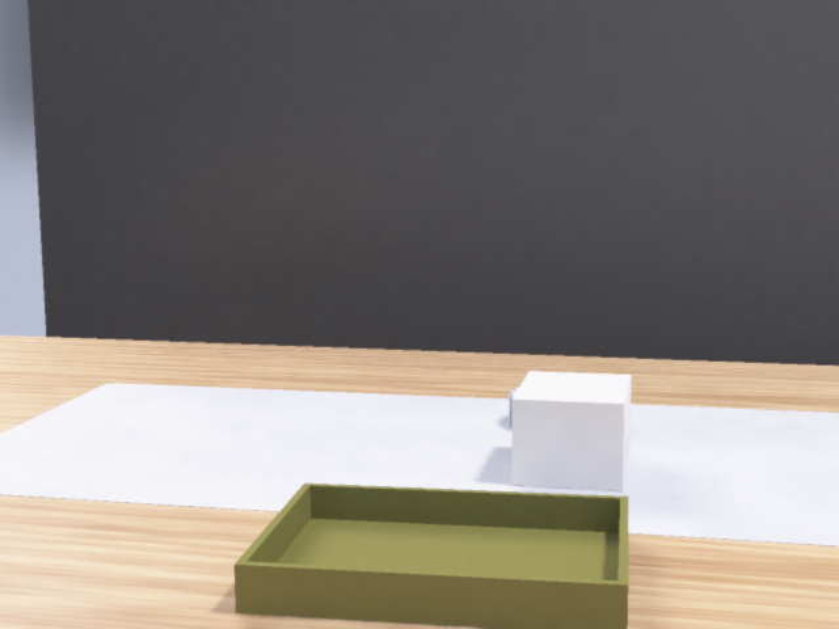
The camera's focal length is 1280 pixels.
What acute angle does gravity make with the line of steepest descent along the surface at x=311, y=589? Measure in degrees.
0 degrees
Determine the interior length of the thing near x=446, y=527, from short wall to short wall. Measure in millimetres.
121 millimeters
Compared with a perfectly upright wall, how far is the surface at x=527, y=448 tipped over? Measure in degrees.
0 degrees
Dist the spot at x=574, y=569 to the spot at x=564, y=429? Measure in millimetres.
107 millimeters
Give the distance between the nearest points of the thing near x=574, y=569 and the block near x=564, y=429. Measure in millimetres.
58 millimeters
